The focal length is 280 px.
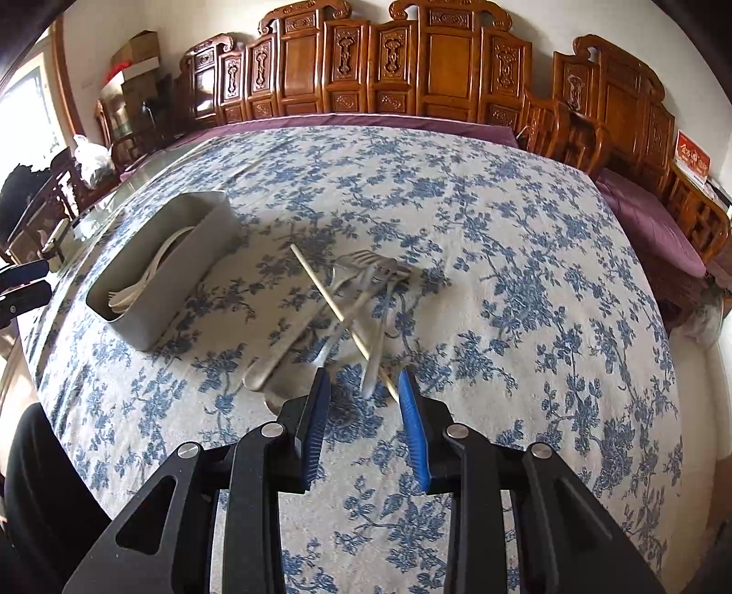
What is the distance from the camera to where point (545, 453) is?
6.2cm

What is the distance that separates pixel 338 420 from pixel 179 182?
24.12 inches

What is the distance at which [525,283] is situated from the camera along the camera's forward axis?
252 mm

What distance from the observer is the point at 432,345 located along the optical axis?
217 millimetres

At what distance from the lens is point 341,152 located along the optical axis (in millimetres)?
464

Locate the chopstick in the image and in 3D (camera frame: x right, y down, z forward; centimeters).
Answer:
(329,301), at (-3.0, -0.6, 24.2)

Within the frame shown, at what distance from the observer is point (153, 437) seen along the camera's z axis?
171 millimetres

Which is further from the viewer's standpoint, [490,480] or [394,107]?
[394,107]

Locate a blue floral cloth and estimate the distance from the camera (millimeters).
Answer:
[503, 274], 259 millimeters

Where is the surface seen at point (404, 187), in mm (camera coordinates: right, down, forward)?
(56, -171, 369)

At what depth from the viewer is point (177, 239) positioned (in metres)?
0.306

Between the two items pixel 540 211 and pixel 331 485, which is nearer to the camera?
pixel 331 485

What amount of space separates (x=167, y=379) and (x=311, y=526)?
7.02 inches

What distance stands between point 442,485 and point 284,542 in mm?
144

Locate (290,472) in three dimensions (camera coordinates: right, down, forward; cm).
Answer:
(-2.0, 4.4, 6.5)

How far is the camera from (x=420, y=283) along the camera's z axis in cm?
25.7

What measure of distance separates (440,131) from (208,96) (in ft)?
4.768

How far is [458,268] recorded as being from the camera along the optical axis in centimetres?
26.6

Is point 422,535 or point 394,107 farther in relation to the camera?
point 394,107

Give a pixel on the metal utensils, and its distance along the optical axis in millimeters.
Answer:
[362, 292], 254 millimeters
